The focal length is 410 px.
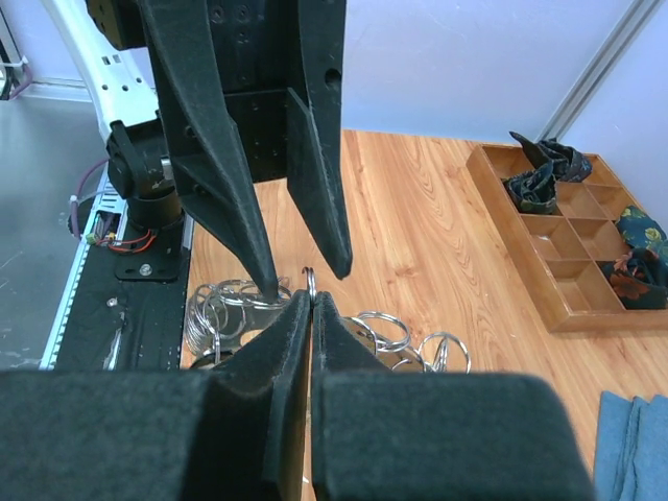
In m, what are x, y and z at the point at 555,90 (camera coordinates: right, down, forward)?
(0.453, -0.317, 0.811)

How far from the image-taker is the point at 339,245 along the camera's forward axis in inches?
6.48

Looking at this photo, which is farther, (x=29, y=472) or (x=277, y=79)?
(x=277, y=79)

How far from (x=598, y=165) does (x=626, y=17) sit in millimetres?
254

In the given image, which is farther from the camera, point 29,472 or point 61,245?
point 61,245

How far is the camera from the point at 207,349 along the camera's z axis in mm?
433

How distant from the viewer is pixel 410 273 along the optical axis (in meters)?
0.560

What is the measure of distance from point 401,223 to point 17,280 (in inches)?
19.36

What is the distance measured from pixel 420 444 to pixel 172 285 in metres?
0.488

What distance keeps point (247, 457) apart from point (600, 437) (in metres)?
0.548

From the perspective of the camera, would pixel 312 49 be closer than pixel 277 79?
Yes

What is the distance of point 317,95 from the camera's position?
0.537ft

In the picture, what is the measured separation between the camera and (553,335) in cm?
53.9

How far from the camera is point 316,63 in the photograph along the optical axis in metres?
0.161

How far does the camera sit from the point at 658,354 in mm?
551

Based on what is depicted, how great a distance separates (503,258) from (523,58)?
404mm

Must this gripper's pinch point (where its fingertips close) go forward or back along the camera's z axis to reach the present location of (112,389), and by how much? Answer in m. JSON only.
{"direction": "back", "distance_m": 0.117}

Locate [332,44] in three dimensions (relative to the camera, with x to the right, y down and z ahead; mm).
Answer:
(1, -82, 163)

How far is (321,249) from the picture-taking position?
0.182 metres

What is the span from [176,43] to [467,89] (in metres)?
0.757

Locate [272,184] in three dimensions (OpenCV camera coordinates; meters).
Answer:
(-0.088, -0.097, 0.621)

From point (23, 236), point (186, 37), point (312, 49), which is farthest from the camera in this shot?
point (23, 236)

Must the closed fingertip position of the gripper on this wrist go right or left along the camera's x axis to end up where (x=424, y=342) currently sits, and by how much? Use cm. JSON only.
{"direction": "right", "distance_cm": 12.0}

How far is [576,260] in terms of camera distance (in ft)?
1.896

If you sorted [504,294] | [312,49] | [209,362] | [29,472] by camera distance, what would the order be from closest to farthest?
1. [29,472]
2. [312,49]
3. [209,362]
4. [504,294]

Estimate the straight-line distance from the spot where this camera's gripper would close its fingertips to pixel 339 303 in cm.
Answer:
36.2

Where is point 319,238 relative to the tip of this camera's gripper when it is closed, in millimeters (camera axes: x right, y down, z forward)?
(2, -24, 33)
